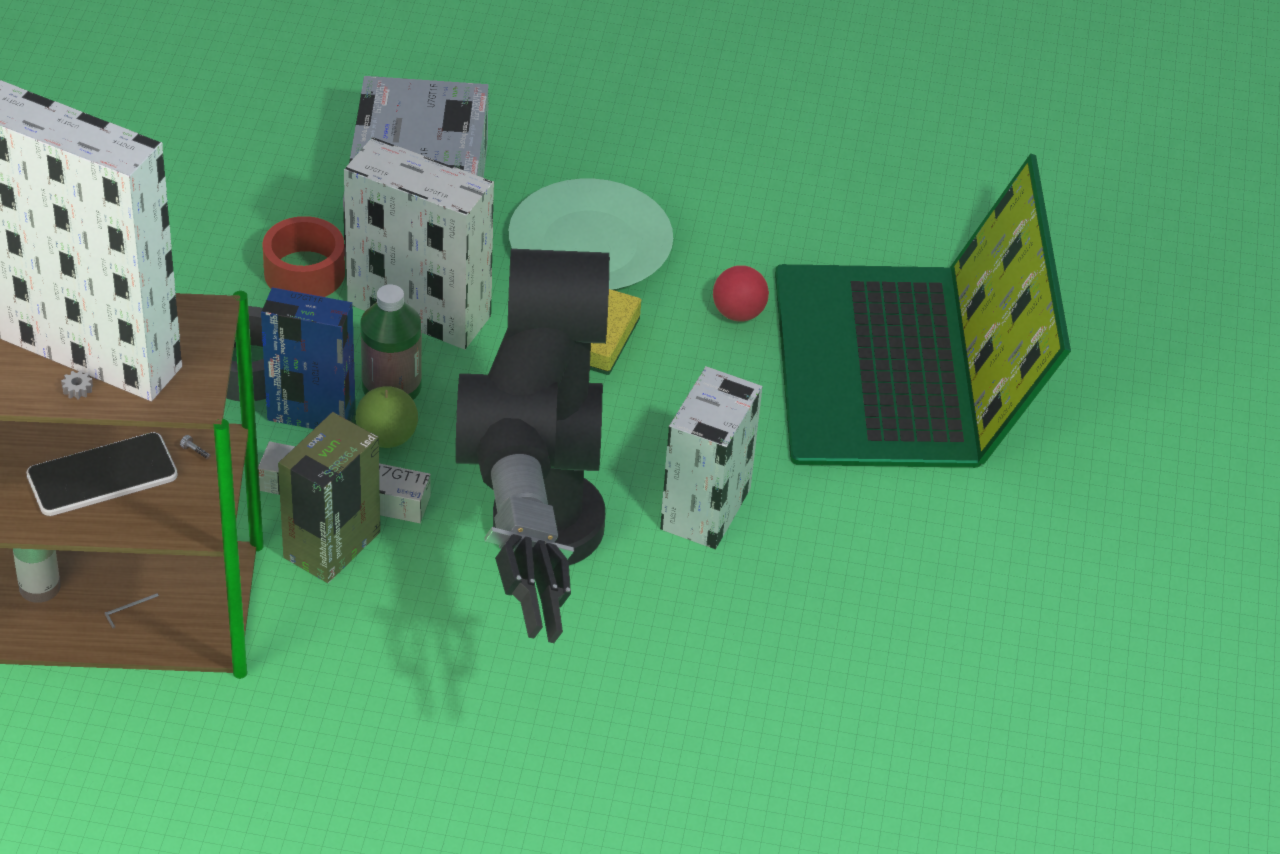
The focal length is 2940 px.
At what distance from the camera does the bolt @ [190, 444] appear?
10.0 ft
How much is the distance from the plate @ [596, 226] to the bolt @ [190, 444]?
2.4 ft
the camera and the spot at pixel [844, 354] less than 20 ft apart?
yep
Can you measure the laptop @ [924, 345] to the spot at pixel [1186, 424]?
1.0 ft
